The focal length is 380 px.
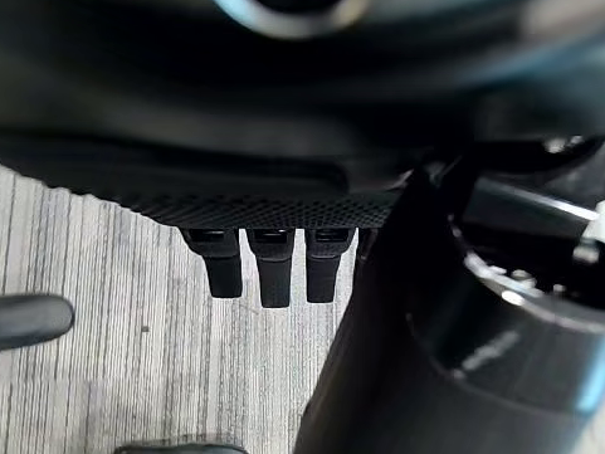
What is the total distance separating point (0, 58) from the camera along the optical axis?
1.99 inches

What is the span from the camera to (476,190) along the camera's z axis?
0.056 metres

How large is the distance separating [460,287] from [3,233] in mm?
661

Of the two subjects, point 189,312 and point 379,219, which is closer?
point 379,219

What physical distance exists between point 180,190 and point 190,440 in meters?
0.625

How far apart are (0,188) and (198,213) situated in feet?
2.069

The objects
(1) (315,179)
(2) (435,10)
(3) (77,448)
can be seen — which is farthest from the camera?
(3) (77,448)

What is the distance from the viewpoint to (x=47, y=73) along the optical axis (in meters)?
0.051

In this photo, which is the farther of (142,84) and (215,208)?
(215,208)

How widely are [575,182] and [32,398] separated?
67.0 cm

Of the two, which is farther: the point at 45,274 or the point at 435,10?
the point at 45,274

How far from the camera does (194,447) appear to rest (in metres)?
0.522

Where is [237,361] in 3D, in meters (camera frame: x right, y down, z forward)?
(-0.109, 0.225, 0.618)

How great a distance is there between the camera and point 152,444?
1.816ft

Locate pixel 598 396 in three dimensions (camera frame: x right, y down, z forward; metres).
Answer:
(0.041, 0.024, 0.050)

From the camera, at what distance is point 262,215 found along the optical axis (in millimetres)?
89

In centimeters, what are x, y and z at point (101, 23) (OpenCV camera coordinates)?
(-2.3, -2.3, 4.8)

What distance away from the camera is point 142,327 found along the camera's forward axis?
58.2 centimetres

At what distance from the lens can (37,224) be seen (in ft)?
1.843

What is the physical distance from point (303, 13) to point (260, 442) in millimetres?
682

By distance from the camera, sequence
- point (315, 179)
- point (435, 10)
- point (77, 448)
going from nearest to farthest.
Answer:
point (435, 10) < point (315, 179) < point (77, 448)

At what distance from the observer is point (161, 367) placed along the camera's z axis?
579 millimetres

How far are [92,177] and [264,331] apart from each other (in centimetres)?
61.0
